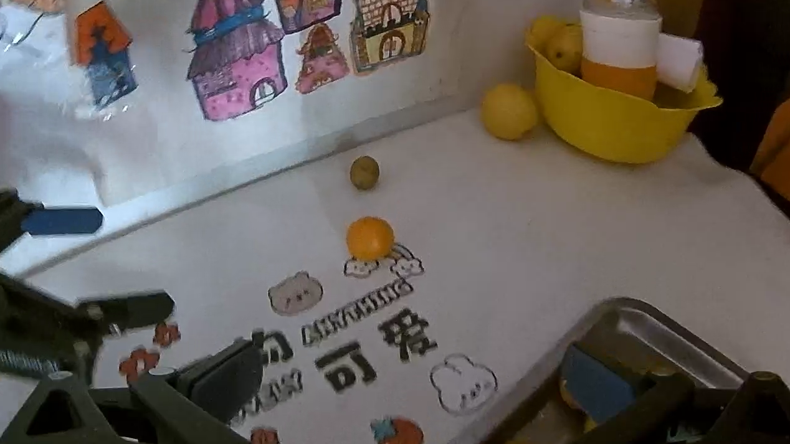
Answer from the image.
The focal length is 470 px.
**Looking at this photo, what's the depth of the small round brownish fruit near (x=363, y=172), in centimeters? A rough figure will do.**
roughly 40 cm

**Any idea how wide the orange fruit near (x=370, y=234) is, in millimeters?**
roughly 35 mm

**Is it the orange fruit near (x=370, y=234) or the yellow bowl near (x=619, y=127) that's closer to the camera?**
the orange fruit

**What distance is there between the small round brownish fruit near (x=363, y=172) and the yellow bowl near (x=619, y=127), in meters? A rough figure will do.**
roughly 0.24 m

